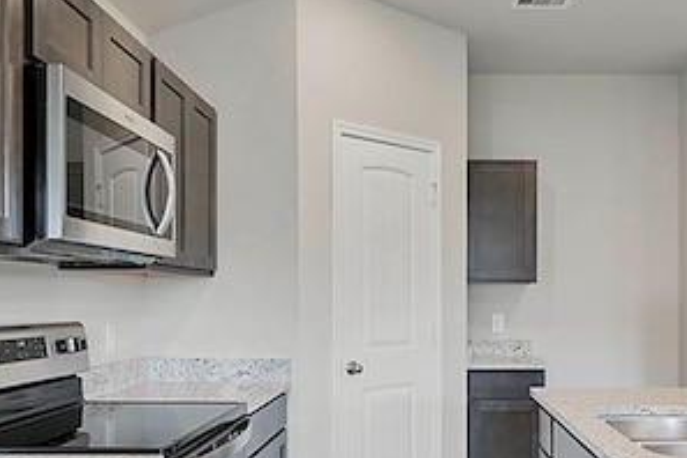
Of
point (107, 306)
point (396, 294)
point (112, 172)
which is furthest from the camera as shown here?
point (396, 294)

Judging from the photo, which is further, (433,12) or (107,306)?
(433,12)

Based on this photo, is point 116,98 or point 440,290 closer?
point 116,98

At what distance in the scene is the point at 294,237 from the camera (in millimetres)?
3357

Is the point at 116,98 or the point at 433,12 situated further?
the point at 433,12

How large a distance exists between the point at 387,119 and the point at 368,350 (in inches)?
44.3

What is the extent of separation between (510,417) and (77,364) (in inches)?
95.9

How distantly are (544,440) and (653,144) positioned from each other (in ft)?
9.35

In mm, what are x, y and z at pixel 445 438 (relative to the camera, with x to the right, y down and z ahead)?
(540, 1104, 3846)

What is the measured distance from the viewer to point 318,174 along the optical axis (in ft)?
11.3

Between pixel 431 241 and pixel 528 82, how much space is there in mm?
1626

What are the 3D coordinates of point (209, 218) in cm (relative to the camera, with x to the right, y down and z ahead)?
(-56, -3, 328)

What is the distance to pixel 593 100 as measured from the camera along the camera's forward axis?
4.83m

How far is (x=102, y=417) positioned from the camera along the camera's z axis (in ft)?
7.68

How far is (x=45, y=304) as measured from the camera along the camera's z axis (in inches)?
104

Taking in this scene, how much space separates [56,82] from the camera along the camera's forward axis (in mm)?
1850

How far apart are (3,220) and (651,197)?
4051mm

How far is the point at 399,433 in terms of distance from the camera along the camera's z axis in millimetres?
3644

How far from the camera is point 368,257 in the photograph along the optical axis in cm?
360

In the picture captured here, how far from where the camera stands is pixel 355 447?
3.45 meters

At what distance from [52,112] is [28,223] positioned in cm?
26

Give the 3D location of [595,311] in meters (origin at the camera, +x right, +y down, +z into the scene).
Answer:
(1.63, 0.53, 4.69)

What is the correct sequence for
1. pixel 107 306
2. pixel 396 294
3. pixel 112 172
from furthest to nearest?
pixel 396 294 > pixel 107 306 > pixel 112 172
